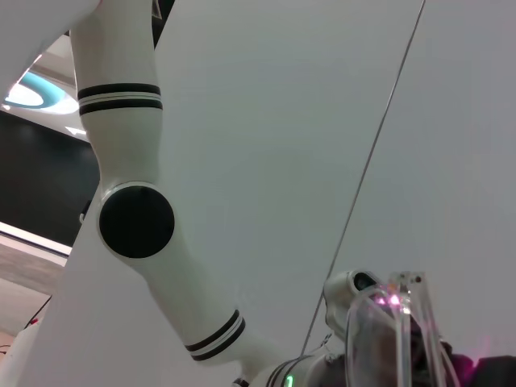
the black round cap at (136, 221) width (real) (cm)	5.6
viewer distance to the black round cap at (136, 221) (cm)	38.1
